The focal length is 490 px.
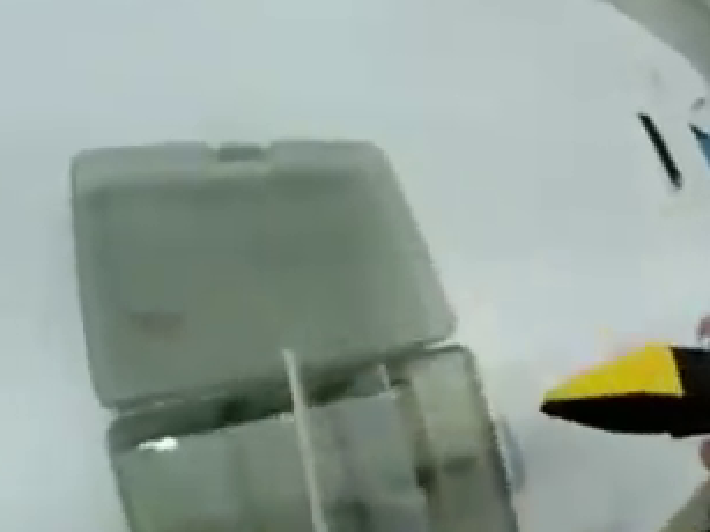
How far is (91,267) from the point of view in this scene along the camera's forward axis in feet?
0.598

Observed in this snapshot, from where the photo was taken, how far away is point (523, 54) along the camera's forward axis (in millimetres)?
491

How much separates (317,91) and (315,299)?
15.7 cm

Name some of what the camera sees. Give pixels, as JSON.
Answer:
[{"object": "thin translucent divider", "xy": [304, 456]}]

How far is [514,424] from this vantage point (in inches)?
11.03

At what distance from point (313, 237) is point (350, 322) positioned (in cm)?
4.8

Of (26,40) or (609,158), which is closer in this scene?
(26,40)

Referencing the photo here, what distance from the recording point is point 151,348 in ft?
0.596

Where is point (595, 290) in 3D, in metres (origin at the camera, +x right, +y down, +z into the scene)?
(0.198, 0.013, 0.372)

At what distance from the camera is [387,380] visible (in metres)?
0.212

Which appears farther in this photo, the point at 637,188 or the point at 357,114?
the point at 637,188

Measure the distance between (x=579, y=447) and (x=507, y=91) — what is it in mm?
318

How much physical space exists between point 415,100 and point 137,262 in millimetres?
245

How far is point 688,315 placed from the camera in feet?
1.486

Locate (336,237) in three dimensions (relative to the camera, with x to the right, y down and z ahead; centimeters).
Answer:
(-0.9, -1.5, 25.6)

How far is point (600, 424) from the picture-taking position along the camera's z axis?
0.475 ft

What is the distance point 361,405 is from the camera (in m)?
0.223

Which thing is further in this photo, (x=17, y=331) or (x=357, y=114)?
(x=357, y=114)
